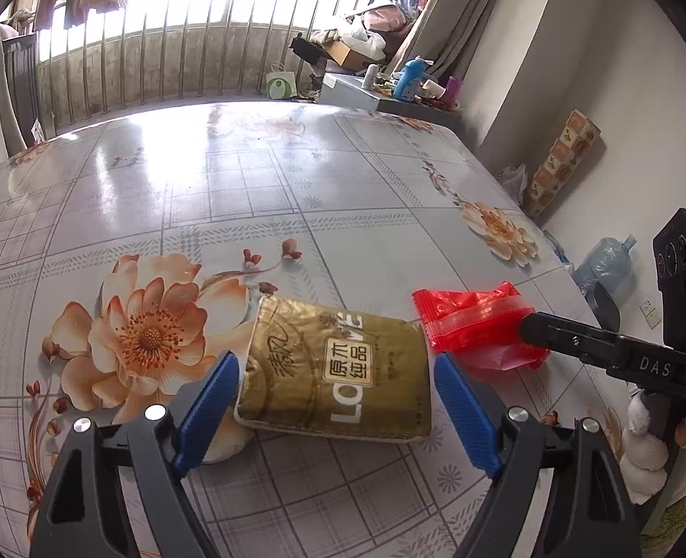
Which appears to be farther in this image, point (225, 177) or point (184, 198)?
point (225, 177)

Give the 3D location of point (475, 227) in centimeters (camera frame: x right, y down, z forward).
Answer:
(13.1, -5.1, 25.6)

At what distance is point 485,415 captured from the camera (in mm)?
71

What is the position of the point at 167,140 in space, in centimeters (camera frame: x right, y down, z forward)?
(-17.5, -14.1, 22.3)

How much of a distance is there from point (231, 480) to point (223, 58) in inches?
88.05

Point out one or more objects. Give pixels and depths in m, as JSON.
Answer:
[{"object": "tabletop", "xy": [250, 193], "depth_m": 0.199}, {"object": "gold packet", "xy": [338, 369], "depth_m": 0.100}]

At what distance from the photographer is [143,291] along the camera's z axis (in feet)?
0.416

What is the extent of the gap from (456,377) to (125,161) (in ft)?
0.974

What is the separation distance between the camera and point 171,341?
11.7cm

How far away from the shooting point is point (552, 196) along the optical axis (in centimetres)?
128.0

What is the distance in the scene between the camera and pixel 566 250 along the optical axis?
1342 mm

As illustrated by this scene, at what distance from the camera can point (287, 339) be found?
0.103 metres

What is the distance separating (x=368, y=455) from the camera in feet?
0.357

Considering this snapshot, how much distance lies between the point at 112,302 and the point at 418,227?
0.733 feet

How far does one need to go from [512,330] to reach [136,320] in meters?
0.208

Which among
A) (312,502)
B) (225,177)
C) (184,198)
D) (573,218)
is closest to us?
(312,502)

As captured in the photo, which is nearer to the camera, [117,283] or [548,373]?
[117,283]

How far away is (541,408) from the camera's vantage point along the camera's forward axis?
145 mm
